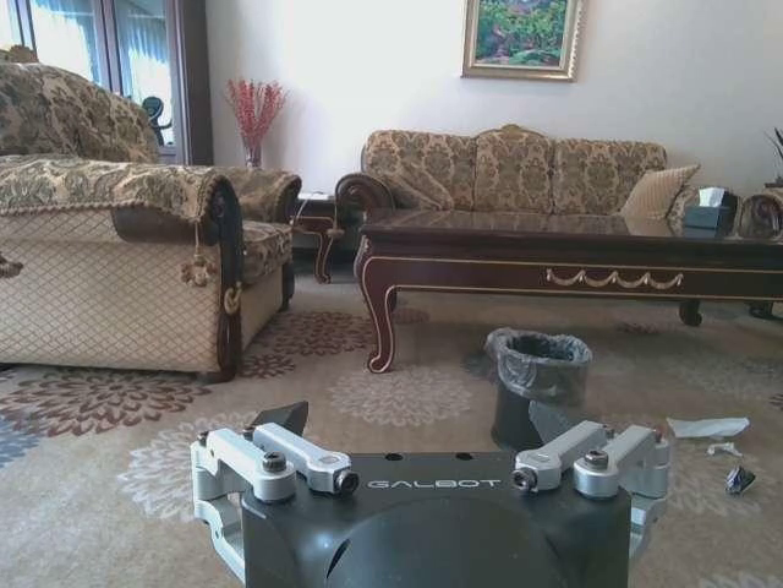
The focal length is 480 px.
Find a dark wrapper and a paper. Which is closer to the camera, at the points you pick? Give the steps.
Dark wrapper: at (738, 480), depth ≈ 105.5 cm
Paper: at (706, 428), depth ≈ 129.9 cm
Compare the depths: 105.5 < 129.9
Closer: dark wrapper
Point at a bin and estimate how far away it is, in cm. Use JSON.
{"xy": [538, 386], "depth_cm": 112.6}
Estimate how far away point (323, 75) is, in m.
3.373
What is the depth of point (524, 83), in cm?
338.0
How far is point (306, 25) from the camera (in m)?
3.298
